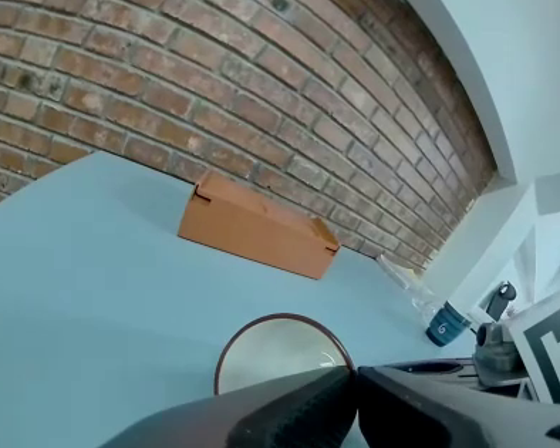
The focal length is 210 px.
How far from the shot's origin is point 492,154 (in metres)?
0.641

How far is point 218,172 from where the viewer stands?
0.517 metres

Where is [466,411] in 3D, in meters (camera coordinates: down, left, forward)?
(0.058, -0.055, 0.033)

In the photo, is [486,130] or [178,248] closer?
[178,248]

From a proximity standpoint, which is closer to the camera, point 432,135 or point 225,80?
point 225,80

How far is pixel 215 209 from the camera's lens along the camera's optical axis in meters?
0.295

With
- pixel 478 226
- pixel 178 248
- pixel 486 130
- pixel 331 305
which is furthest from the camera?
pixel 478 226

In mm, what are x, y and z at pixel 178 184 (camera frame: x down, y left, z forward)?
(-88, 219, 475)

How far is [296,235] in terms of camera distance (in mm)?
330

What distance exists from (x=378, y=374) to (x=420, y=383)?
2.0 centimetres

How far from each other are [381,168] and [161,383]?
66.9 cm

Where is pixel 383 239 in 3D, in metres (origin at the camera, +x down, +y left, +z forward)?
(0.049, -0.368, 0.713)

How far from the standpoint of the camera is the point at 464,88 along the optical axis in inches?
19.92

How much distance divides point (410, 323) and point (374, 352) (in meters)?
0.201

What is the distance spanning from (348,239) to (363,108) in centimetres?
39.4

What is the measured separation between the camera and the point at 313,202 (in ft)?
1.963

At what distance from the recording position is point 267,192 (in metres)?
0.561

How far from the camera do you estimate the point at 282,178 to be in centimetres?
55.5

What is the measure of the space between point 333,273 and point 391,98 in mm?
497

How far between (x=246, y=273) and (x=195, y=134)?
34.1 cm

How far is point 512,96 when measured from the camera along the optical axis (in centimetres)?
39.4

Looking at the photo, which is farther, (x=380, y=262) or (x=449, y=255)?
(x=449, y=255)

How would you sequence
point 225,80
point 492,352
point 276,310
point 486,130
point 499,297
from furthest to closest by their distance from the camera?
1. point 499,297
2. point 486,130
3. point 225,80
4. point 276,310
5. point 492,352
